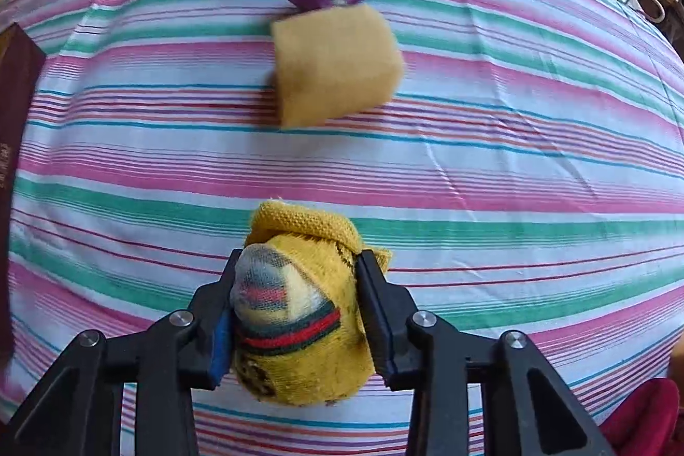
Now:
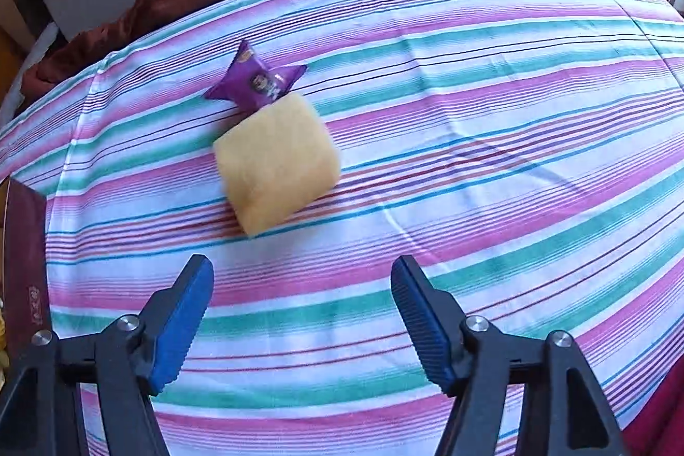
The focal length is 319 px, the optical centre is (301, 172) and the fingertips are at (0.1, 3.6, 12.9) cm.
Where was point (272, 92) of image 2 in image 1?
[337, 2]
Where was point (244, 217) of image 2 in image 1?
[286, 103]
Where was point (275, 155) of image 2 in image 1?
[338, 52]
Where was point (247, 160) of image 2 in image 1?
[308, 48]
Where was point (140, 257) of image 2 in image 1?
[143, 128]
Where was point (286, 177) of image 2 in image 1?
[345, 75]
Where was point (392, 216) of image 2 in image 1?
[432, 151]
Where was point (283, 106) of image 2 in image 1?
[355, 12]
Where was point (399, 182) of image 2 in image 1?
[443, 123]
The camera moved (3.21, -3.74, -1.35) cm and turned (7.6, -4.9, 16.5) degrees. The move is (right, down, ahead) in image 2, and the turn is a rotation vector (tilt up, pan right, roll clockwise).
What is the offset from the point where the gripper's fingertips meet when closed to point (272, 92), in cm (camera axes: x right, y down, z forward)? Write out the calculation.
In image 1: (337, 2)
Lens distortion: large, but it mostly cancels out here
With the camera's turn undone = (337, 2) rotated by (-7.6, 4.9, -16.5) degrees = (320, 45)
Parallax in x = 320 − 272 = 48 px
Pixels from centre = 320 − 301 = 19 px
Depth = (focal length × move right − pixels from centre × move ahead) ÷ parallax = (319 × 3.21 − 19 × (-1.35)) ÷ 48 = (1023.99 − (-25.65)) ÷ 48 = 1049.64 ÷ 48 = 21.9 cm
Right of the camera ≈ -2.1 cm
Down from the camera ≈ -5.6 cm
Offset = (right, down, depth) − fingertips = (-2.1, -5.6, 21.9) − (0.1, 3.6, 12.9) = (-2.2, -9.2, 9.0) cm
Between the fingers? no
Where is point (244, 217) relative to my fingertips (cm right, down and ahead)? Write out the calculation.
In image 1: (286, 103)
Lens distortion: small
With the camera's turn undone = (286, 103) rotated by (-7.6, 4.9, -16.5) degrees = (300, 149)
Parallax in y = 149 − 217 = -68 px
Pixels from centre = 149 − 172 = -23 px
Depth = (focal length × move down − pixels from centre × move ahead) ÷ parallax = (319 × (-3.74) − (-23) × (-1.35)) ÷ (-68) = (-1193.06 − 31.05) ÷ (-68) = -1224.11 ÷ (-68) = 18.0 cm
Right of the camera = (x − centre x) × depth ÷ focal length = (244 − 301) × 18.0 ÷ 319 = -3.2 cm
Down from the camera = (y − centre y) × depth ÷ focal length = (217 − 172) × 18.0 ÷ 319 = 2.5 cm
Offset = (right, down, depth) − fingertips = (-3.2, 2.5, 18.0) − (0.1, 3.6, 12.9) = (-3.3, -1.1, 5.1) cm
Between the fingers? no
